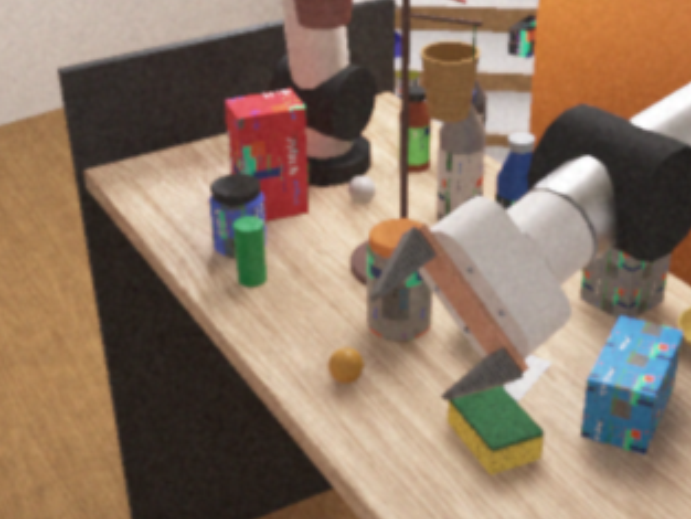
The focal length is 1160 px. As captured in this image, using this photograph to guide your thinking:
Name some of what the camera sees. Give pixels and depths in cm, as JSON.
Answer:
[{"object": "bottle", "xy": [460, 162], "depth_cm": 153.2}, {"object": "jar", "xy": [407, 301], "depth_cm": 132.4}]

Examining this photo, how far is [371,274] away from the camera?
52.19 inches

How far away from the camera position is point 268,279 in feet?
4.857

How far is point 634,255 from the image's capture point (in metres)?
0.807

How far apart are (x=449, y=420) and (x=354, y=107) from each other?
588 mm

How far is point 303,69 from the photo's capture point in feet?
5.323

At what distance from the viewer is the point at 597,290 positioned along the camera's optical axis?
1.400 meters

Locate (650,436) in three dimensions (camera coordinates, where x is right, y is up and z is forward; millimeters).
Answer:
(309, -179, 1184)

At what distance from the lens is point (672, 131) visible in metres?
0.827

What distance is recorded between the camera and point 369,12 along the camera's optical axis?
6.179 ft

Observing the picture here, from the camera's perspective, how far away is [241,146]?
5.038ft

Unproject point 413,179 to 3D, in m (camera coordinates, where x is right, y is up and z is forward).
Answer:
(0.099, 0.116, 1.704)

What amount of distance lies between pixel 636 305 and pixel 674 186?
1.969 ft
